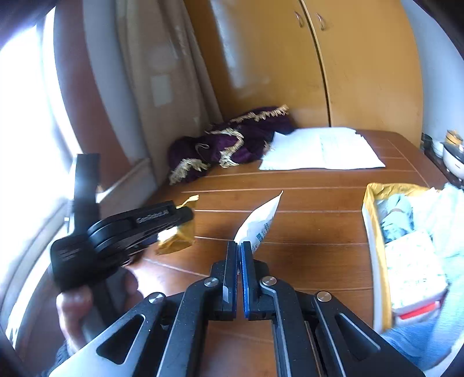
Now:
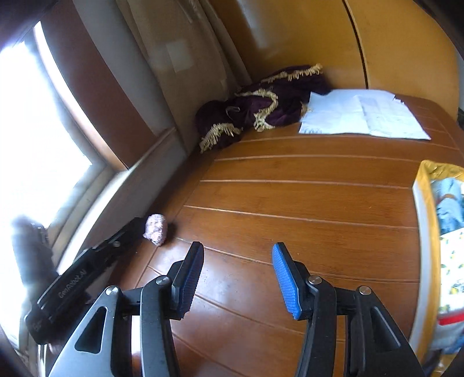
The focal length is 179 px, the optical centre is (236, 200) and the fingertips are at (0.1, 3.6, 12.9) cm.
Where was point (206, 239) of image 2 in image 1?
[171, 259]
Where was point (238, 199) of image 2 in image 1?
[201, 226]
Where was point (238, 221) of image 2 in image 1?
[200, 245]
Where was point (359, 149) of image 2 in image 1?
[314, 181]
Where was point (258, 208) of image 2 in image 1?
[218, 234]
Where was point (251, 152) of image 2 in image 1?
[215, 186]
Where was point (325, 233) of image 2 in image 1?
[280, 254]
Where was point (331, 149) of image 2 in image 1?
[289, 182]
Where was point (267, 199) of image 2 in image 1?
[227, 227]
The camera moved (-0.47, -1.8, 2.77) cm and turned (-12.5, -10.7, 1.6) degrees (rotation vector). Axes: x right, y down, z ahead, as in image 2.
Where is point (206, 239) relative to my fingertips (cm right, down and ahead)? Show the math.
Match in image 1: (171, 259)
Lens distortion: too large to triangulate
Estimated depth ~ 23.7 cm
Right of the camera = (x - centre x) * depth / focal length = (206 - 236) * 23.7 / 179 = -4.0 cm
Down from the camera = (y - centre y) * depth / focal length = (239 - 200) * 23.7 / 179 = 5.2 cm
Offset = (right, down, depth) - fingertips = (-4.0, 5.2, 23.7) - (0.1, 3.6, 12.9) = (-4.1, 1.6, 10.8) cm
If I closed now, would that point be between the fingertips? no
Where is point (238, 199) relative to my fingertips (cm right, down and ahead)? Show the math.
Match in image 1: (201, 226)
Lens distortion: too large to triangulate
Estimated depth ~ 26.6 cm
Right of the camera = (x - centre x) * depth / focal length = (238 - 236) * 26.6 / 179 = 0.3 cm
Down from the camera = (y - centre y) * depth / focal length = (199 - 200) * 26.6 / 179 = -0.1 cm
Offset = (right, down, depth) - fingertips = (0.3, -0.1, 26.6) - (0.1, 3.6, 12.9) = (0.2, -3.7, 13.7) cm
If I closed now, would that point be between the fingertips? no
